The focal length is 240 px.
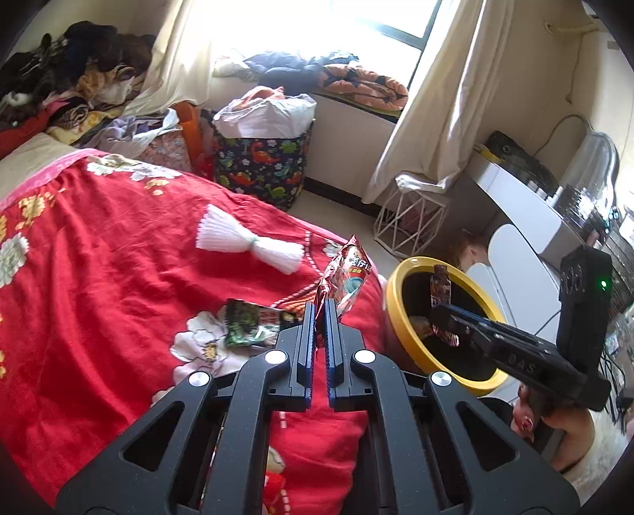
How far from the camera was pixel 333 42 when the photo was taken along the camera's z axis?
46.61 inches

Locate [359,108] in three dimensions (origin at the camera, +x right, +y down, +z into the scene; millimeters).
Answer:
(252, -844, 1245)

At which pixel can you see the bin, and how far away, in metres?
(400, 273), 0.366 metres

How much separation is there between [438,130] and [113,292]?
140.5 centimetres

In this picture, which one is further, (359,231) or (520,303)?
(359,231)

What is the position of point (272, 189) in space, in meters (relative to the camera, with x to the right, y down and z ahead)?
(-0.229, -0.321, 1.219)

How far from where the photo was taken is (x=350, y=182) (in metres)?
1.532

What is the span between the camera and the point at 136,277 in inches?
8.83

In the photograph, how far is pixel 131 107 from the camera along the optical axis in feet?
3.177

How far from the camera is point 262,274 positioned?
12.18 inches

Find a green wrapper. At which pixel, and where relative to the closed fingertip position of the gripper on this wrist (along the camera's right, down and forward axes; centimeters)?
(247, 322), offset (-7.0, 3.7, 10.5)

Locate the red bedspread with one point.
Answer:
(99, 277)

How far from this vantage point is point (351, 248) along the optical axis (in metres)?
0.164

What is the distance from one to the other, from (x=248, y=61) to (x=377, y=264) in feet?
5.177

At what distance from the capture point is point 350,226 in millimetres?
1455

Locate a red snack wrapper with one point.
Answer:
(344,274)

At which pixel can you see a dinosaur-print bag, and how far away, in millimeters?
[261, 166], 1114 millimeters

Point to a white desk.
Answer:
(527,214)

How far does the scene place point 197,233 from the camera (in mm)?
282

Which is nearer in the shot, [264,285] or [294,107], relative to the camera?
[264,285]

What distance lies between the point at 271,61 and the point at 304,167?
78.4 centimetres

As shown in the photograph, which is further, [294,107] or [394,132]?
[394,132]

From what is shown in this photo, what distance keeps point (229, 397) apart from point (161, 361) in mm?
169
